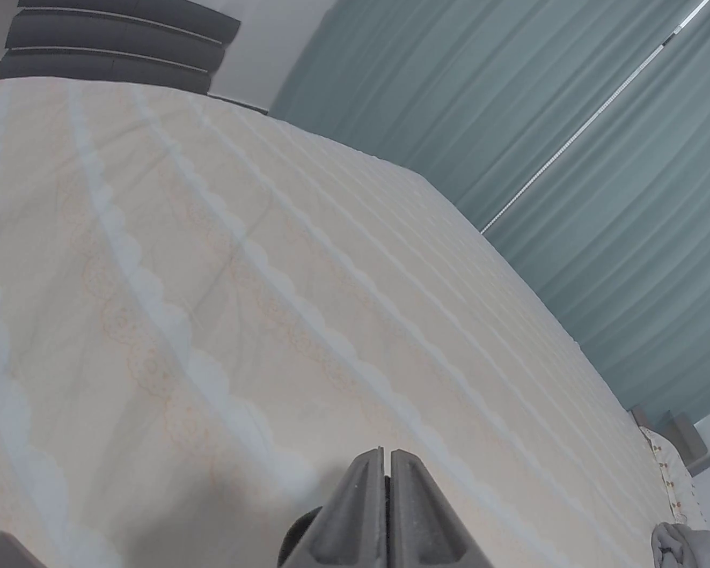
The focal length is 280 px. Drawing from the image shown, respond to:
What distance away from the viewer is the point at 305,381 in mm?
138

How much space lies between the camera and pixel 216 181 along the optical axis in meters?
0.221

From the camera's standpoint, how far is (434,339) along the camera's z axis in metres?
0.240

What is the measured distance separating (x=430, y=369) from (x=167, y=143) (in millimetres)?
303

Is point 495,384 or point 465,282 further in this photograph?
point 465,282

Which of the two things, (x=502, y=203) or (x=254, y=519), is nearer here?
(x=254, y=519)

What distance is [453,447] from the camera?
0.157 m

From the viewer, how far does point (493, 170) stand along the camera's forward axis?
118.9 centimetres

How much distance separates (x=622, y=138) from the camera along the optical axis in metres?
0.823

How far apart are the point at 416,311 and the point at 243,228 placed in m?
0.164

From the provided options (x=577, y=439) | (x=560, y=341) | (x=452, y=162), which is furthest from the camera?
(x=452, y=162)

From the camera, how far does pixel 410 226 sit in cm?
45.3

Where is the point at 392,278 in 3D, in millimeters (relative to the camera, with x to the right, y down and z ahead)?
(37, -6, 276)

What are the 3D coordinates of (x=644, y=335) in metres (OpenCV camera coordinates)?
(1.401, 0.213, 0.906)

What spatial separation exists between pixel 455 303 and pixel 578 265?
1.160 metres

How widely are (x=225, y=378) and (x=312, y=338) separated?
2.32 inches

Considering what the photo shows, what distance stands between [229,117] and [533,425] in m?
0.538

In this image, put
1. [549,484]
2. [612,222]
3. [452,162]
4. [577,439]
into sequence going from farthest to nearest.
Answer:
[452,162]
[612,222]
[577,439]
[549,484]

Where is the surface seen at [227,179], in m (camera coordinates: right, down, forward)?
(-0.113, -0.093, 0.234)

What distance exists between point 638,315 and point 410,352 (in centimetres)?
147.9

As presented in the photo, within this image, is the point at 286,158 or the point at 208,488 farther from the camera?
the point at 286,158

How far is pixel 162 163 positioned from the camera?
196 millimetres

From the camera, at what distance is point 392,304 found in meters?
0.240
